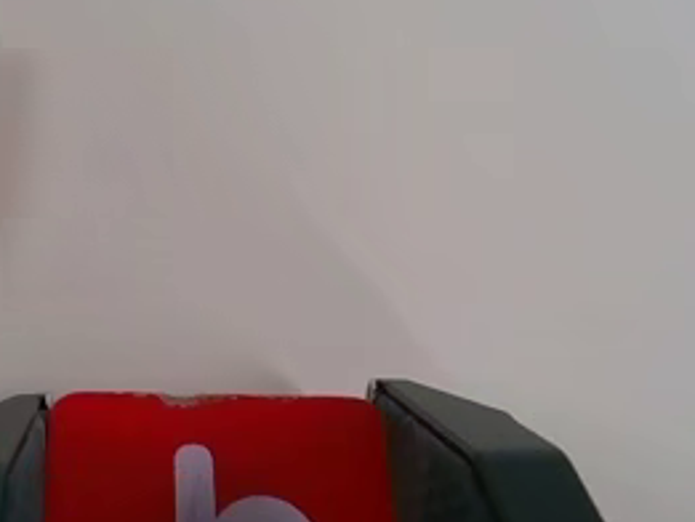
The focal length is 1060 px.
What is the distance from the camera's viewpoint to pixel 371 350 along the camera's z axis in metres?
0.127

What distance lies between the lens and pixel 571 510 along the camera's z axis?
7.4cm

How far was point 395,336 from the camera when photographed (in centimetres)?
12.9

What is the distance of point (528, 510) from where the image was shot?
7.3 cm

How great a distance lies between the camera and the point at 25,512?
8.0cm

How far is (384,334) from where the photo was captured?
0.422 ft
